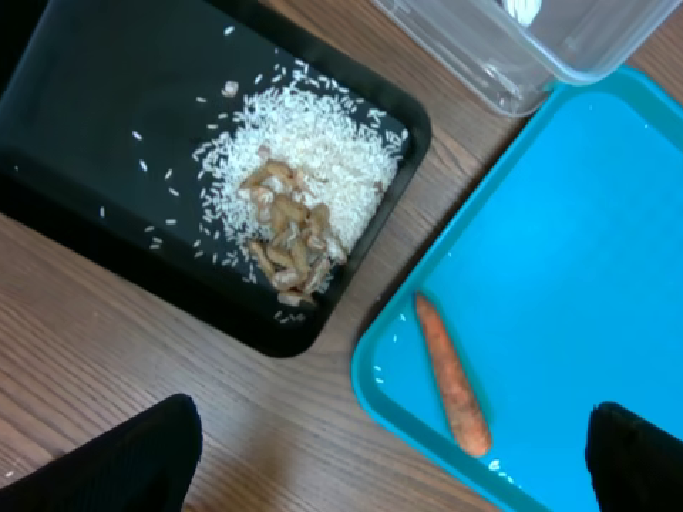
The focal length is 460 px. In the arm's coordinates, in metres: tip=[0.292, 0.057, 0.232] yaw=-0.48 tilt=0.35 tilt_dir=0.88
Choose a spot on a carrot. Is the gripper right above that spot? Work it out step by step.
Carrot: pixel (461, 407)
Spot straight below the gripper: (369, 265)
Error right in the picture ~ 0.064 m
Error up in the picture ~ -0.096 m
Picture right, in the arm's axes = (cos(yaw), sin(yaw)) = (cos(-0.48), sin(-0.48)) = (0.887, -0.462)
Picture up, in the arm's axes = (-sin(yaw), cos(yaw)) = (0.462, 0.887)
Move = error right * picture right + error up * picture up = 0.064 * (0.887, -0.462) + (-0.096) * (0.462, 0.887) = (0.012, -0.115) m
Goal = tip + move = (0.292, 0.057) + (0.012, -0.115) = (0.304, -0.058) m
Length of the move = sqrt(0.012**2 + (-0.115)**2) = 0.116 m
Lined up (within 0.02 m)? 0.116 >= 0.02, so no
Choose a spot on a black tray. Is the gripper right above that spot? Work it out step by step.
Black tray: pixel (44, 192)
Spot straight below the gripper: (369, 265)
Error right in the picture ~ -0.220 m
Error up in the picture ~ 0.050 m
Picture right, in the arm's axes = (cos(yaw), sin(yaw)) = (cos(-0.48), sin(-0.48)) = (0.887, -0.462)
Picture up, in the arm's axes = (-sin(yaw), cos(yaw)) = (0.462, 0.887)
Move = error right * picture right + error up * picture up = -0.220 * (0.887, -0.462) + 0.050 * (0.462, 0.887) = (-0.172, 0.146) m
Goal = tip + move = (0.292, 0.057) + (-0.172, 0.146) = (0.120, 0.203) m
Length of the move = sqrt((-0.172)**2 + 0.146**2) = 0.226 m
Lined up (within 0.02 m)? 0.226 >= 0.02, so no
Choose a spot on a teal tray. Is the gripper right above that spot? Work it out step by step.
Teal tray: pixel (636, 283)
Spot straight below the gripper: (369, 265)
Error right in the picture ~ 0.199 m
Error up in the picture ~ -0.014 m
Picture right, in the arm's axes = (cos(yaw), sin(yaw)) = (cos(-0.48), sin(-0.48)) = (0.887, -0.462)
Picture up, in the arm's axes = (-sin(yaw), cos(yaw)) = (0.462, 0.887)
Move = error right * picture right + error up * picture up = 0.199 * (0.887, -0.462) + (-0.014) * (0.462, 0.887) = (0.170, -0.104) m
Goal = tip + move = (0.292, 0.057) + (0.170, -0.104) = (0.462, -0.047) m
Length of the move = sqrt(0.170**2 + (-0.104)**2) = 0.199 m
Lined up (within 0.02 m)? 0.199 >= 0.02, so no
